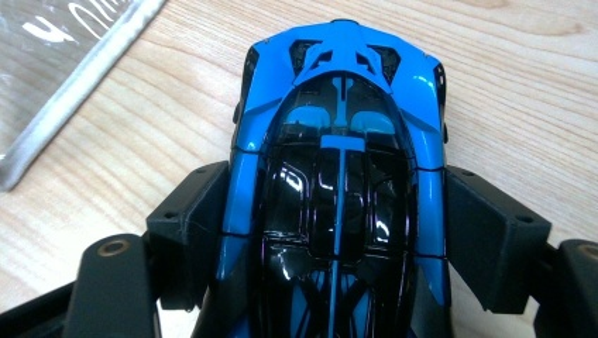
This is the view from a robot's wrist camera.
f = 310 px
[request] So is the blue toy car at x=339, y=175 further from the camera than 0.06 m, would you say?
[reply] yes
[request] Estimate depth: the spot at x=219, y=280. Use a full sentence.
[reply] Looking through the camera, the spot at x=219, y=280 is about 0.070 m away.
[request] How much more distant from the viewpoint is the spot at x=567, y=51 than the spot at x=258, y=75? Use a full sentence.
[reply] The spot at x=567, y=51 is more remote from the camera than the spot at x=258, y=75 by 0.050 m.
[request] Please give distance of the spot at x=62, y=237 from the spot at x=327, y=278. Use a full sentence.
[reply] Taking depth into account, the spot at x=62, y=237 and the spot at x=327, y=278 are 0.112 m apart.
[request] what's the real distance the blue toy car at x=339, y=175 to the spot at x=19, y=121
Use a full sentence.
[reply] distance from the blue toy car at x=339, y=175 to the spot at x=19, y=121 is roughly 0.154 m
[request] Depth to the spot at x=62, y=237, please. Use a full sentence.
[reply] In camera coordinates, the spot at x=62, y=237 has a depth of 0.119 m.
